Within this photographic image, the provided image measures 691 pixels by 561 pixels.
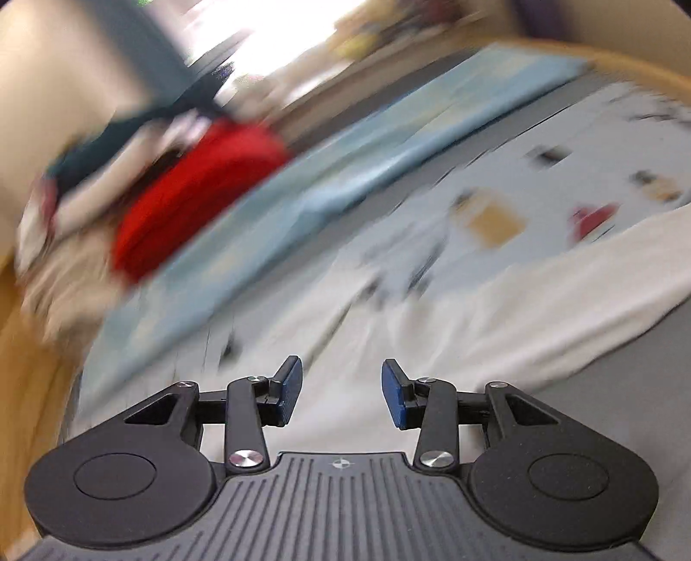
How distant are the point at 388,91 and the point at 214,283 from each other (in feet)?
2.898

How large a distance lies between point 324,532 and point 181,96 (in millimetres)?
995

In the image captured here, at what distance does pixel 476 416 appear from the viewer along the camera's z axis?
84 mm

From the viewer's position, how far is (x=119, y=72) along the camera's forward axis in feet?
3.432

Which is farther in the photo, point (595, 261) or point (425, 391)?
point (595, 261)

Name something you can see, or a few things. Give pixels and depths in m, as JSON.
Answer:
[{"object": "red blanket", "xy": [194, 194], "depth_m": 0.693}, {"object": "white cloth", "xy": [496, 311], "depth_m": 0.305}]

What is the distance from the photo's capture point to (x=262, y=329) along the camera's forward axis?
1.651ft

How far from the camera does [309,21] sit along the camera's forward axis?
145.0 centimetres

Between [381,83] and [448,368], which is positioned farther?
[381,83]

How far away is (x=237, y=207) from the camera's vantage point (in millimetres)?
722

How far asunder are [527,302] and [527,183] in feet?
0.670

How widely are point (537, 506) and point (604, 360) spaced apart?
258 mm

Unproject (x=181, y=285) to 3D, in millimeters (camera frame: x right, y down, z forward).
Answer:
(-398, -13, 732)

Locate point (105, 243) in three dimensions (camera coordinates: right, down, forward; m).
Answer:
(-0.728, -0.146, 0.792)

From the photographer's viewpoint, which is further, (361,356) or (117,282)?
(117,282)

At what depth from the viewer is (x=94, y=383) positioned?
0.756 meters

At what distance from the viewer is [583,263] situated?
10.77 inches

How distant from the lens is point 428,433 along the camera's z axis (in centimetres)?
6.7
